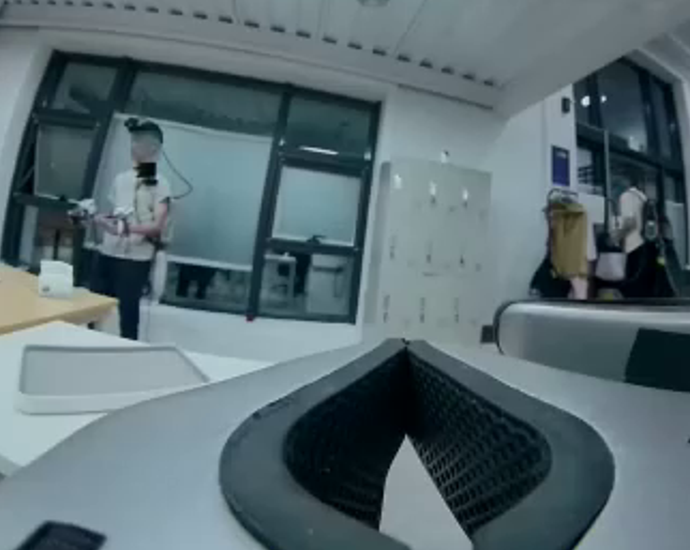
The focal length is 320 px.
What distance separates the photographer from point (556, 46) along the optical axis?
6.146ft

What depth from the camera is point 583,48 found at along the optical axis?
166.5 centimetres

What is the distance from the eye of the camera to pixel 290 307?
3175mm

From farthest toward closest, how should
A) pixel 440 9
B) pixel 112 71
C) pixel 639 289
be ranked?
1. pixel 112 71
2. pixel 639 289
3. pixel 440 9

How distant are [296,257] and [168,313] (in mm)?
1219

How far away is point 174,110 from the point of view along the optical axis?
2.778 m

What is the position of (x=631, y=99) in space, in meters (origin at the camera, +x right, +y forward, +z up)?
(4.630, 3.477, 2.593)

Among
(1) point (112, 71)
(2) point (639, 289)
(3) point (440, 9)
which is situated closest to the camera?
(3) point (440, 9)

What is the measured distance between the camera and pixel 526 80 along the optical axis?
7.740 ft

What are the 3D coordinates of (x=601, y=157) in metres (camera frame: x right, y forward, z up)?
(3.540, 3.435, 1.459)

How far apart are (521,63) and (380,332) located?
2.694 metres

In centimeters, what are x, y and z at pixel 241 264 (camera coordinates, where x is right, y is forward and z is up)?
(-96.2, 303.9, 7.7)

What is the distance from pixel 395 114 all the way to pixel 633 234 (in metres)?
2.366

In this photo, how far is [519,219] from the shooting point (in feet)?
9.855

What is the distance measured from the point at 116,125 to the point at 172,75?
2.429 ft

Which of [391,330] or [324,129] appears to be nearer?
[391,330]

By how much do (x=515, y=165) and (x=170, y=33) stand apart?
3.650m

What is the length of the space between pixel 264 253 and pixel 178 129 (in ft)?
4.807

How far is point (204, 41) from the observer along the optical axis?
2.324 meters

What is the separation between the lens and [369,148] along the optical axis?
10.142 ft

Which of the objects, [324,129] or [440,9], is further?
[324,129]

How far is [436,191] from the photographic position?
2.417 metres
